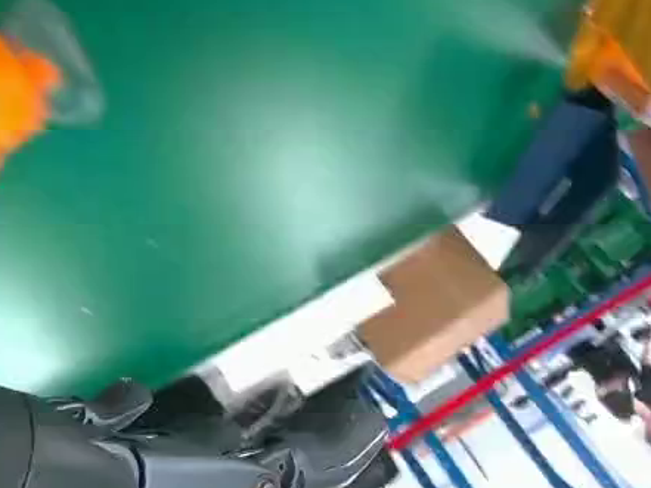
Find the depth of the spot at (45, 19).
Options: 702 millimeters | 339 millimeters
339 millimeters
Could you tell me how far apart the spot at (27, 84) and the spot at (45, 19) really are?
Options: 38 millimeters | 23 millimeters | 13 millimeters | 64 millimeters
38 millimeters
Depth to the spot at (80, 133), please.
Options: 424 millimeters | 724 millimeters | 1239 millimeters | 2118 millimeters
424 millimeters
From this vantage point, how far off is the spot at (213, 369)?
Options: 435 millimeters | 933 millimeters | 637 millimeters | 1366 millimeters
933 millimeters
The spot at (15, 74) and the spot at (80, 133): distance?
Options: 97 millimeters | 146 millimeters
97 millimeters
